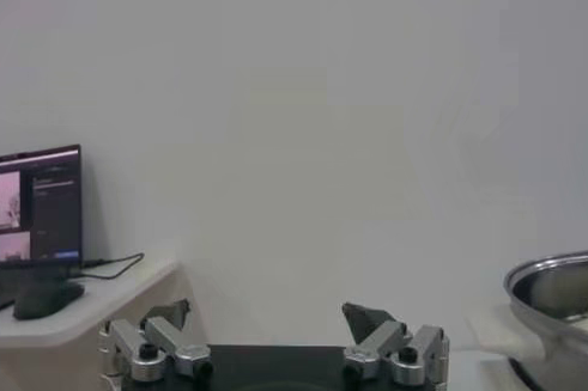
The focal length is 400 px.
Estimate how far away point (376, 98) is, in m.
0.67
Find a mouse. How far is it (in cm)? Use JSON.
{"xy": [43, 298], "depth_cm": 53.6}
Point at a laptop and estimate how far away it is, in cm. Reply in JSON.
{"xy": [12, 203], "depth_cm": 82.4}
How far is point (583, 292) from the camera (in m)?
0.43
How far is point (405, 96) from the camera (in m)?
0.66
